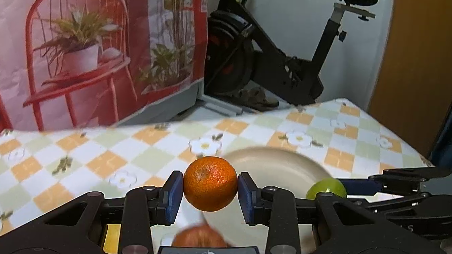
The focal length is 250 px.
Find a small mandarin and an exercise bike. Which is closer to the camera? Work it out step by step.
Small mandarin: at (209, 178), depth: about 14.9 cm
Exercise bike: at (233, 62), depth: about 137.9 cm
Comparison: 14.9 < 137.9
Closer: small mandarin
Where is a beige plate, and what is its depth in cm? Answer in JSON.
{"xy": [278, 167], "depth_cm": 38.2}
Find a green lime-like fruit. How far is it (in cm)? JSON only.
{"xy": [332, 182], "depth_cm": 23.2}
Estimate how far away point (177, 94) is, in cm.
128.3
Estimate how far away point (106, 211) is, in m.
0.091
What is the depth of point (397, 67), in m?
0.660
